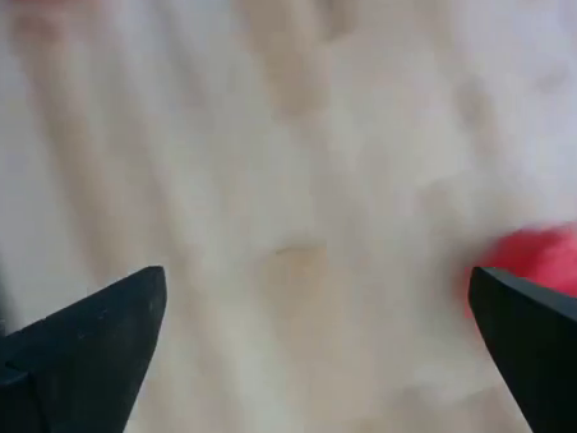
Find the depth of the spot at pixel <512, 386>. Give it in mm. That's 91 mm.
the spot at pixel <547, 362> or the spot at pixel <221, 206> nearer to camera The spot at pixel <547, 362> is closer to the camera.
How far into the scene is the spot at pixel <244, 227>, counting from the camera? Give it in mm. Maybe 309 mm.
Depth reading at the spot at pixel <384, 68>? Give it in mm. Its depth is about 320 mm.
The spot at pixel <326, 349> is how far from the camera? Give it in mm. The camera is 302 mm from the spot at pixel <326, 349>.
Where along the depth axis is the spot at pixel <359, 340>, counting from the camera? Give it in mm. That's 303 mm.
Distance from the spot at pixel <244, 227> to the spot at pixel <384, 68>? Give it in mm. Around 163 mm.
